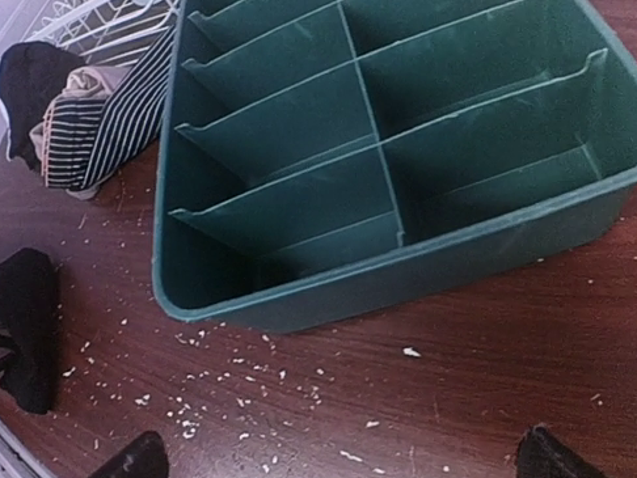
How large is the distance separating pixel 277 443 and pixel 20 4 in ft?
2.430

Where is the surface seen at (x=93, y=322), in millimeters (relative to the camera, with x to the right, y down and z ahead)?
(-190, 72, 340)

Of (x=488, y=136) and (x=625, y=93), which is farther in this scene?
(x=488, y=136)

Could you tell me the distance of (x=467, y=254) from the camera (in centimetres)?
16.9

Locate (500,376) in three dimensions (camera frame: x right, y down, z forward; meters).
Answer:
(0.089, 0.069, 0.200)

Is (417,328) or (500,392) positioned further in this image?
(417,328)

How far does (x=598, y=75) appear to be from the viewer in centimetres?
16.5

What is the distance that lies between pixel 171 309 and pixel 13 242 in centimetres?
40.9

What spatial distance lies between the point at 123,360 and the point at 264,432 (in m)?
0.135

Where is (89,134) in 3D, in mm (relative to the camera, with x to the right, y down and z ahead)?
(-208, -93, 360)

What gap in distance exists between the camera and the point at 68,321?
0.357 metres

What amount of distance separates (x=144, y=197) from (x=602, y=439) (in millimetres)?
371

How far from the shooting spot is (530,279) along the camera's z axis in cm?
21.0

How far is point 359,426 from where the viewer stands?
0.727 feet

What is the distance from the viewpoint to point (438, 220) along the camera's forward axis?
242 mm

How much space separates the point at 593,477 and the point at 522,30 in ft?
0.736

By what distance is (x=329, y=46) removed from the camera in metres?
0.277

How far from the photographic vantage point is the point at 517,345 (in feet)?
0.663

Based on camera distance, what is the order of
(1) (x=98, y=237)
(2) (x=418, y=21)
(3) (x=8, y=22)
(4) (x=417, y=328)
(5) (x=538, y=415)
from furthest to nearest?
(3) (x=8, y=22)
(1) (x=98, y=237)
(2) (x=418, y=21)
(4) (x=417, y=328)
(5) (x=538, y=415)

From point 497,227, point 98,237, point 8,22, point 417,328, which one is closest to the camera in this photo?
point 497,227

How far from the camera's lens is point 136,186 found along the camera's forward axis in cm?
37.7

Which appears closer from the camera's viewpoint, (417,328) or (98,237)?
(417,328)

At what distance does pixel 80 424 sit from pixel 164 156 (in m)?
0.238
